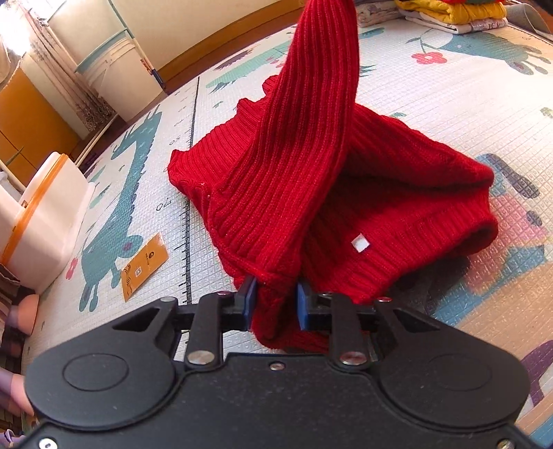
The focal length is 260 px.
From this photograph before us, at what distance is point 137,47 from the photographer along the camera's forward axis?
0.98m

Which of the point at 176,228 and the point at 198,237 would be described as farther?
the point at 176,228

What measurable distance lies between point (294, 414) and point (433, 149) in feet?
0.54

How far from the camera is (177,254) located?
0.864 ft

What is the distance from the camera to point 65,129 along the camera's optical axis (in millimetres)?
1218

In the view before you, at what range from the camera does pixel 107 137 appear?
3.755ft

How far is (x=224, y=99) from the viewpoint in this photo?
0.49 meters

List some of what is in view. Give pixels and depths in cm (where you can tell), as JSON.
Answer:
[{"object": "patterned play mat", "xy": [466, 96], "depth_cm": 20.7}, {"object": "orange card", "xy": [143, 264], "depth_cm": 28.1}, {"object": "orange lid", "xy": [33, 206]}, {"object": "red ribbed knit sweater", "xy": [380, 180], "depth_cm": 17.8}, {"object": "small white tag", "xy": [360, 242], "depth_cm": 15.3}]

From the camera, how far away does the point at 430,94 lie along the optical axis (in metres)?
0.23

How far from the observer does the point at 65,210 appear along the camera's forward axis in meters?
0.49

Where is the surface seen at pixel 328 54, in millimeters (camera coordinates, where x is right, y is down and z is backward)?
(32, -108, -137)

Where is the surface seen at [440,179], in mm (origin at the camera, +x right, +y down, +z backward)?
(106, -28, -143)

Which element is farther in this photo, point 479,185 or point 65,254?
point 65,254

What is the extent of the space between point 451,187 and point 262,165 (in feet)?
0.42

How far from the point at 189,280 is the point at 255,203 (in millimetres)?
121

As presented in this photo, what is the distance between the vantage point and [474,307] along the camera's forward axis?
0.12 metres

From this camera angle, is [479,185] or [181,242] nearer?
[479,185]
